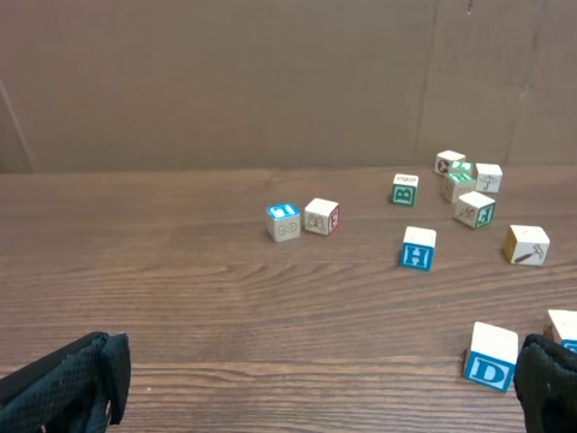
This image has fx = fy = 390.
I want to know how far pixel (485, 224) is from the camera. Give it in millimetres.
Approximately 446 millimetres.
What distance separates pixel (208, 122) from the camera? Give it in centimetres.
Approximately 61.3 centimetres.
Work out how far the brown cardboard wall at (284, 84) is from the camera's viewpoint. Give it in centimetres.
Approximately 57.1 centimetres.
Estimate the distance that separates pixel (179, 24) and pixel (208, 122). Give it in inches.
Approximately 5.5 inches.
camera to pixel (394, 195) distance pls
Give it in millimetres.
Approximately 498 millimetres.
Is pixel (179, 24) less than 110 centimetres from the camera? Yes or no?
Yes.
